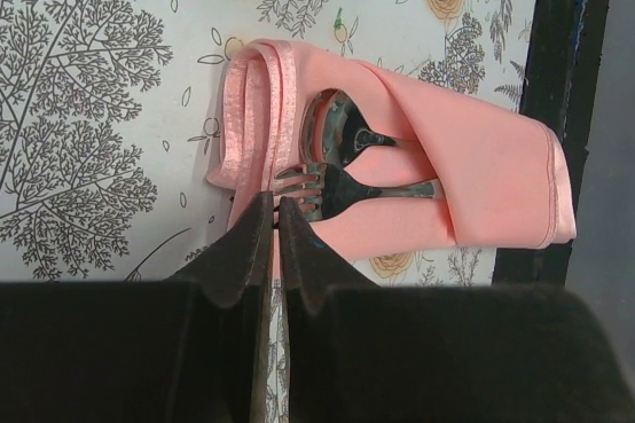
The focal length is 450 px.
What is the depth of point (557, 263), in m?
0.37
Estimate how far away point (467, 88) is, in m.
0.27
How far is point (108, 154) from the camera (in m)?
0.15
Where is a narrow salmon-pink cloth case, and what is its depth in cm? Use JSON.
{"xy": [499, 164], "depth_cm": 25.1}
